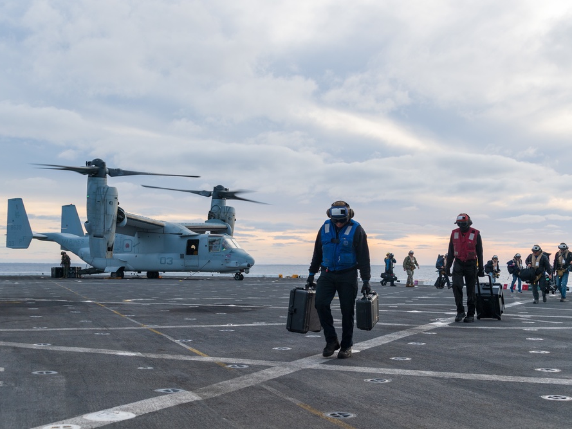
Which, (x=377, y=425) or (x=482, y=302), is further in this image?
(x=482, y=302)

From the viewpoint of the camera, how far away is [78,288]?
25.6m

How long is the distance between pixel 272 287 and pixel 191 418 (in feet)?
82.5

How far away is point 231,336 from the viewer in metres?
8.81

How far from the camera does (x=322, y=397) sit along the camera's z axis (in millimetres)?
4759

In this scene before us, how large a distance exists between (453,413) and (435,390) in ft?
2.65

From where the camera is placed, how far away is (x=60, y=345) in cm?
775

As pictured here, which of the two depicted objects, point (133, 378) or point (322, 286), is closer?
point (133, 378)

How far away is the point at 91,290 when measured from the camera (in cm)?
2395

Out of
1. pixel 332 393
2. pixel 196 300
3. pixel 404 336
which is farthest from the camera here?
pixel 196 300

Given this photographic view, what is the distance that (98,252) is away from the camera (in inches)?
1336

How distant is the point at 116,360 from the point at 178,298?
41.5ft

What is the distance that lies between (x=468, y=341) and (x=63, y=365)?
18.8ft

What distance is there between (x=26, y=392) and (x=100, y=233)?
30498mm

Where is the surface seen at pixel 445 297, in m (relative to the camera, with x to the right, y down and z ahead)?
(6.36, 3.31, 21.27)

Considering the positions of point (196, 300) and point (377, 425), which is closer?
point (377, 425)

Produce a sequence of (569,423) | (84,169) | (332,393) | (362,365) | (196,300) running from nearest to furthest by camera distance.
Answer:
(569,423), (332,393), (362,365), (196,300), (84,169)

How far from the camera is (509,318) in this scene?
12336mm

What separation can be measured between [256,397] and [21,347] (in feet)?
14.7

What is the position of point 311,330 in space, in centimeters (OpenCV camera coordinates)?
(36, 167, 768)

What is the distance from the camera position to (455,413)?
4187 millimetres

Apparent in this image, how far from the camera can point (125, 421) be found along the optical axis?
3.98 meters

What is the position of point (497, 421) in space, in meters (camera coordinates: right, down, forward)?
(1.58, 1.55, 3.98)
